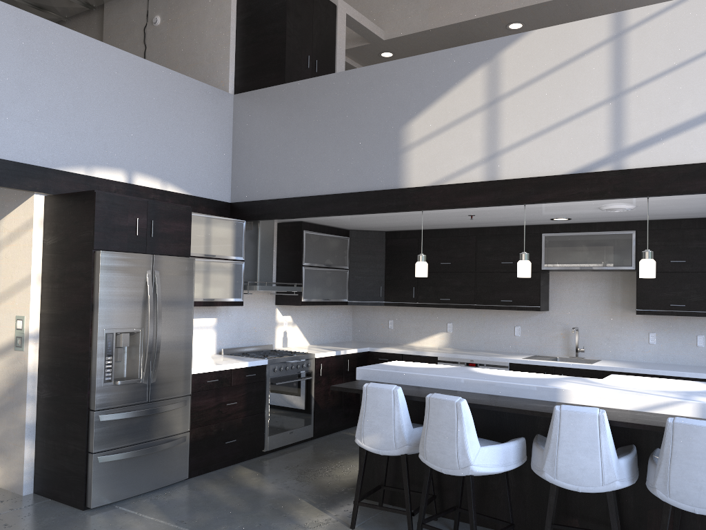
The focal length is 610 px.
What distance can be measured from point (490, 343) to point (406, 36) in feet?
12.4

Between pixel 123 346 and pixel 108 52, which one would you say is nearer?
pixel 123 346

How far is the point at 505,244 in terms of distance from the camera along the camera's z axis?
6647 millimetres

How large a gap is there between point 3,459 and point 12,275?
1380mm

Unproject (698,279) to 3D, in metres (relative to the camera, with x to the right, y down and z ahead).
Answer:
(3.19, 0.04, 5.64)

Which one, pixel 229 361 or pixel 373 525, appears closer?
pixel 373 525

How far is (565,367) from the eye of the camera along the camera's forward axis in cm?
594

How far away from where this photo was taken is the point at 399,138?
5.13 m

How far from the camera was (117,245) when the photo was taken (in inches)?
171

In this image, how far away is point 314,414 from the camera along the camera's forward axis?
20.6 feet

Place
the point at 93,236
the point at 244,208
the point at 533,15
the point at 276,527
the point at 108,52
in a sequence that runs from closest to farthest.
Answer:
1. the point at 276,527
2. the point at 93,236
3. the point at 108,52
4. the point at 244,208
5. the point at 533,15

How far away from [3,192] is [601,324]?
5.67 m

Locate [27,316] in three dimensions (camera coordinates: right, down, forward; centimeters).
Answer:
(-238, 31, 447)

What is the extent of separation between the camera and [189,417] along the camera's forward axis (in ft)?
15.9

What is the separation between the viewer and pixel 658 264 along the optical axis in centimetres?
582

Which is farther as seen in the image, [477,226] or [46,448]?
[477,226]

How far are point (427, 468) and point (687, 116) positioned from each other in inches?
110

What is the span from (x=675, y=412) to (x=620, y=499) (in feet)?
2.00

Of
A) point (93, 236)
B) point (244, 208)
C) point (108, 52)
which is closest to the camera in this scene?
point (93, 236)

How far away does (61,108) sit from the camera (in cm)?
465

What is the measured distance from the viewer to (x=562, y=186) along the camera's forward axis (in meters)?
4.36

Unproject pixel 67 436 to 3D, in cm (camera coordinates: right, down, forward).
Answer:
(-199, 113, 428)

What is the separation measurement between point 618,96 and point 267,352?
3.89 meters
